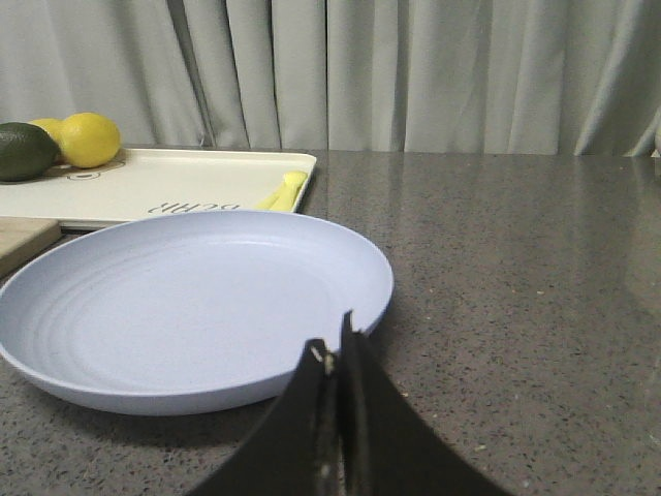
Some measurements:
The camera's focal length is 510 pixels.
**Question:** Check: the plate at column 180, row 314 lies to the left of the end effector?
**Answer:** Yes

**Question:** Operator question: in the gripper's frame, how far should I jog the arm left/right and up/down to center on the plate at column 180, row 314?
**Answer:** Left 0.096 metres; down 0.087 metres

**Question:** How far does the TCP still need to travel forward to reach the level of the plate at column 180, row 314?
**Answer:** Approx. 0.182 metres

